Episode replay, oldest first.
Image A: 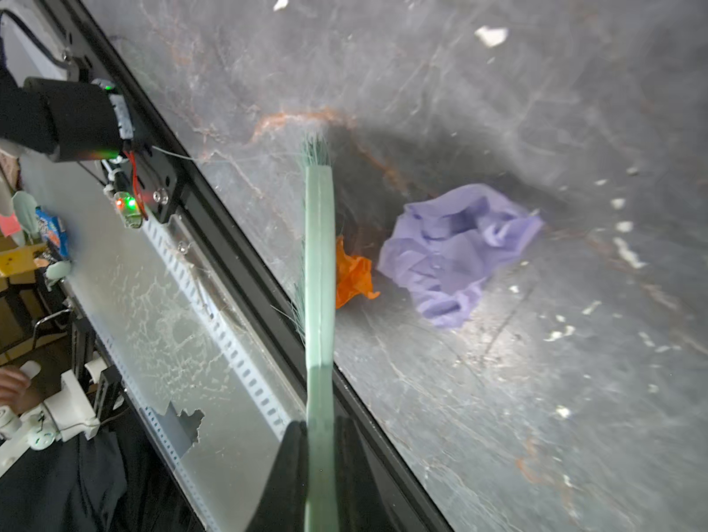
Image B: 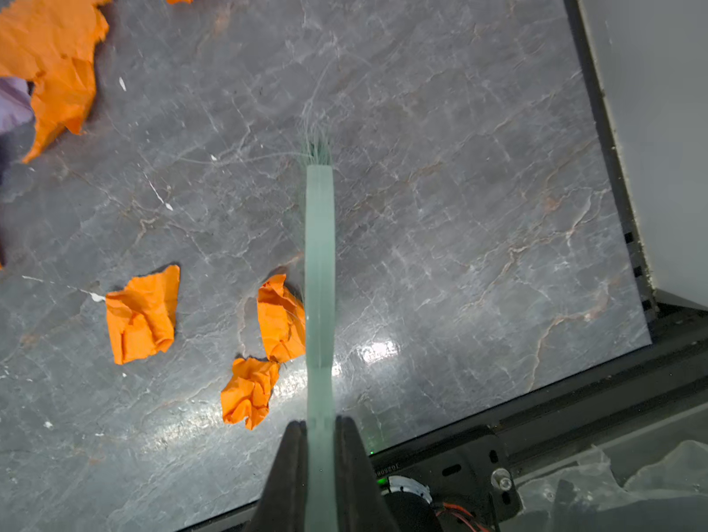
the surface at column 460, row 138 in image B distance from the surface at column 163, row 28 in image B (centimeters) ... 24
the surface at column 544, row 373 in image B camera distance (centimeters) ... 26
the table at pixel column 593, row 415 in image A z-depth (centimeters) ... 16
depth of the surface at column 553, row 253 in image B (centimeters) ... 26
